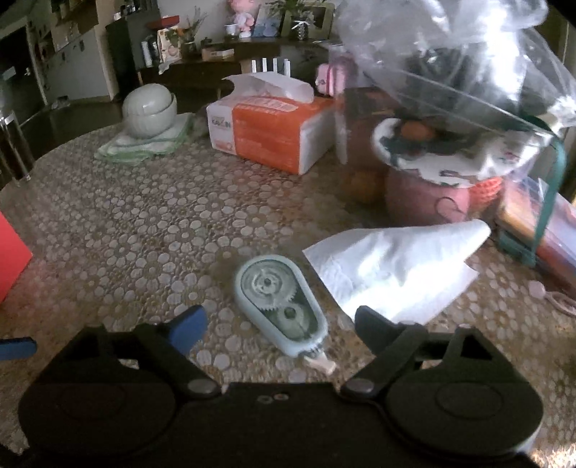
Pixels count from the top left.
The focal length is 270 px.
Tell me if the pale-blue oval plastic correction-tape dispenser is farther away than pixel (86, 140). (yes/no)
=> No
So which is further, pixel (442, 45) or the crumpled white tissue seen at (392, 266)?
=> The crumpled white tissue seen at (392, 266)
